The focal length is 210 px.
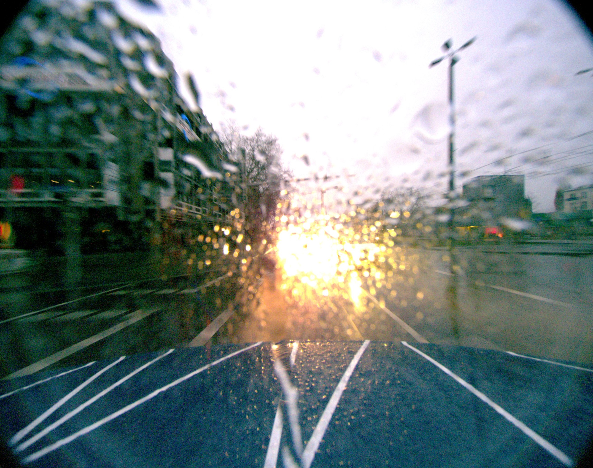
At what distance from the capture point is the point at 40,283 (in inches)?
324

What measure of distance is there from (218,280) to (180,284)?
1.36 metres

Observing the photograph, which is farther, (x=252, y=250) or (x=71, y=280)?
(x=252, y=250)

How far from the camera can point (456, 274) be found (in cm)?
1501

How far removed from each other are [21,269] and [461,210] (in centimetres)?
6663

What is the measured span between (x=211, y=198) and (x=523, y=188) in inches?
2496

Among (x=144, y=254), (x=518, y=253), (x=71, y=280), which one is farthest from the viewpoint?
(x=144, y=254)

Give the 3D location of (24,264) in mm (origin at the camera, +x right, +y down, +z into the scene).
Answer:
(-12311, 1261, 9384)

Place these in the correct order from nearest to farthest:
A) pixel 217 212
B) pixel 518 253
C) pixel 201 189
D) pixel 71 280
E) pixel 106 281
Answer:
pixel 71 280 < pixel 106 281 < pixel 518 253 < pixel 201 189 < pixel 217 212

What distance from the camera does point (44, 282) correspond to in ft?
28.0

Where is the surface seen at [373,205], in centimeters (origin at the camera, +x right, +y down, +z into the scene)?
(1117, -455, 3047)

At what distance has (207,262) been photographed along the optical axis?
13482mm

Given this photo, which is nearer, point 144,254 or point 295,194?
point 144,254

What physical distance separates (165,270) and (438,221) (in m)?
67.1

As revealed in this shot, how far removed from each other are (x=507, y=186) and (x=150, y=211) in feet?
212

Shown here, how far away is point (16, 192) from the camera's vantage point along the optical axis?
49.6 feet

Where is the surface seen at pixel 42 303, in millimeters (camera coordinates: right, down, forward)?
(-7136, 1889, 5825)

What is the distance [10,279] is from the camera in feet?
29.3

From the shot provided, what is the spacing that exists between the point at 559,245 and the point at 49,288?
35.9 metres

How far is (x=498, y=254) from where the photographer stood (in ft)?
39.8

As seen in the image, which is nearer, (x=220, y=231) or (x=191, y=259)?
(x=191, y=259)

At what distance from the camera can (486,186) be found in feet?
147

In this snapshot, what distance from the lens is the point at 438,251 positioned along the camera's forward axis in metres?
15.4
